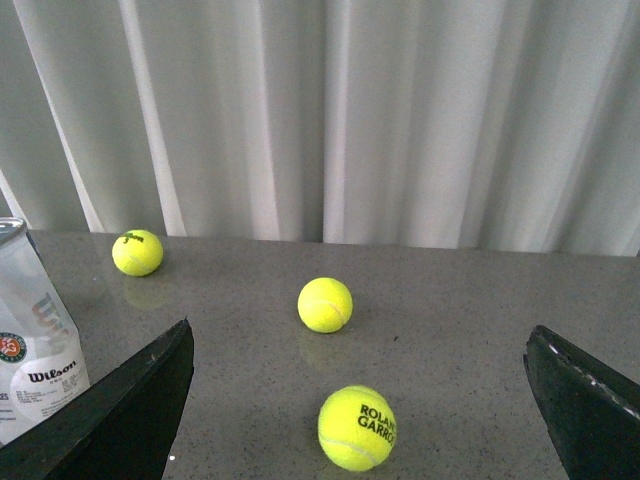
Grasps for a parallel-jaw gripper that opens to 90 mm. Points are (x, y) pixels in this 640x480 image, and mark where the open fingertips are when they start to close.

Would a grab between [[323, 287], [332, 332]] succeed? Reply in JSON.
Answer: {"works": true}

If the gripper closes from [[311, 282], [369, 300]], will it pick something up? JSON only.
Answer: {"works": false, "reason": "slips"}

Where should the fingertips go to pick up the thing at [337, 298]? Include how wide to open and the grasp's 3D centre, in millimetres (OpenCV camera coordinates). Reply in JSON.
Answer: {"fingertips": [[289, 310], [360, 304]], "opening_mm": 88, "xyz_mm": [6, 78, 497]}

